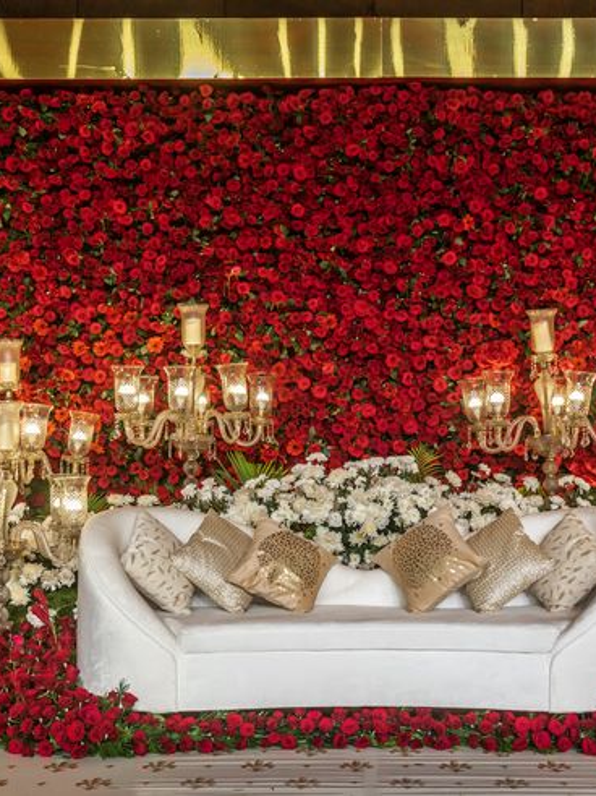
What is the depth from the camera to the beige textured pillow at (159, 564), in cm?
399.8
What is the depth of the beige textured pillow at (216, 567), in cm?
403.1
